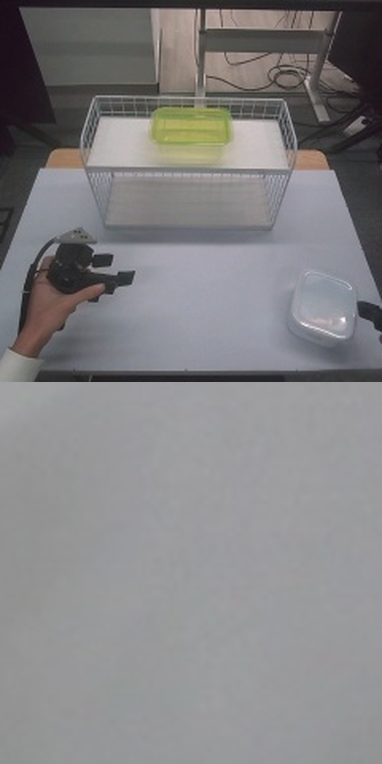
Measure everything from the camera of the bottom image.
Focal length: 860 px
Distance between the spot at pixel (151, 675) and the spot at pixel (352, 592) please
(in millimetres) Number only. 63
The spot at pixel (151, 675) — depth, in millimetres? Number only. 203
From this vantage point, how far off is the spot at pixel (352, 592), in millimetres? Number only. 232
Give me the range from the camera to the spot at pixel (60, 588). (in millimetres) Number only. 203
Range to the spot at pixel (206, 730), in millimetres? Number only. 203
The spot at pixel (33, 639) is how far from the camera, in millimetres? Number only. 196
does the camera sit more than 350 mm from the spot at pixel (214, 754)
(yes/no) no
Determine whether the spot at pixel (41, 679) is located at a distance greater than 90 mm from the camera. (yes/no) yes
